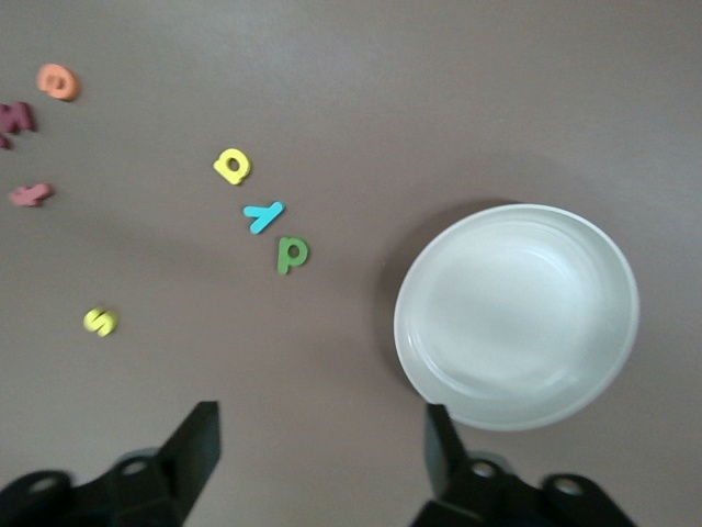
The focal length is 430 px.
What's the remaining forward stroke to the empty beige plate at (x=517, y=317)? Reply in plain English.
About 0.205 m, forward only.
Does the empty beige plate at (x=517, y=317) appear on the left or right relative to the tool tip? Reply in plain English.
Right, no doubt.
